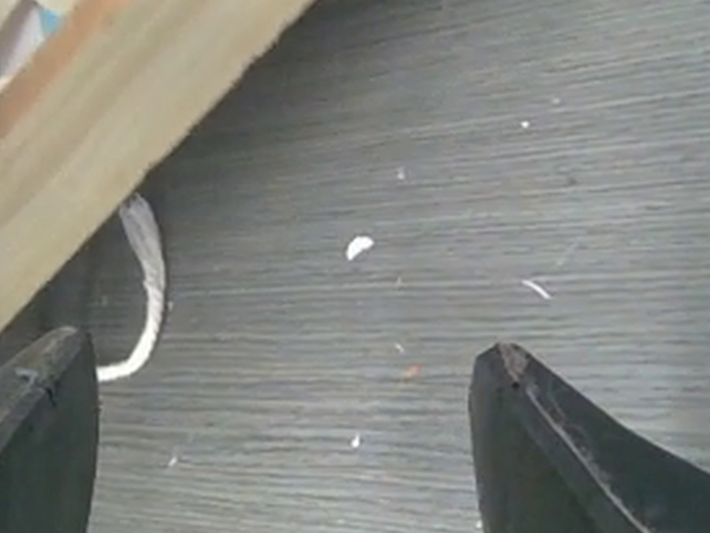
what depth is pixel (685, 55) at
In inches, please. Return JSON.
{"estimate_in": 12.6}
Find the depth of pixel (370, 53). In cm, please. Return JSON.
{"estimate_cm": 37.9}
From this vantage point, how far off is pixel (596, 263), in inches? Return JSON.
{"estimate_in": 12.8}
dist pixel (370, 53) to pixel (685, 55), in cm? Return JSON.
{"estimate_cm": 10.7}
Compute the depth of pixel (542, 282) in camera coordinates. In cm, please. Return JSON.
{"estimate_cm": 33.3}
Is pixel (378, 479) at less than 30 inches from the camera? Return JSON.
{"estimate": true}
